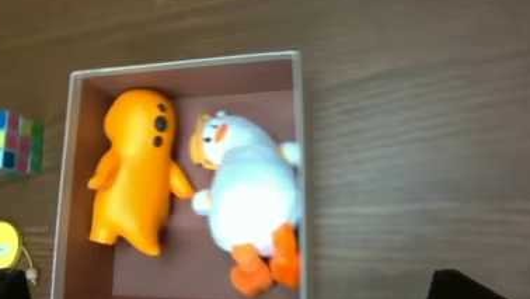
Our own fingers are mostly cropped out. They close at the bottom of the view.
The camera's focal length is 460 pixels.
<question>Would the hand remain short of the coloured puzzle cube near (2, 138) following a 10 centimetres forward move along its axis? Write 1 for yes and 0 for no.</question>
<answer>1</answer>
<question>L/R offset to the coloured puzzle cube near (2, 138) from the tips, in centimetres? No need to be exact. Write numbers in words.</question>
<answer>Twenty-one centimetres to the left.</answer>
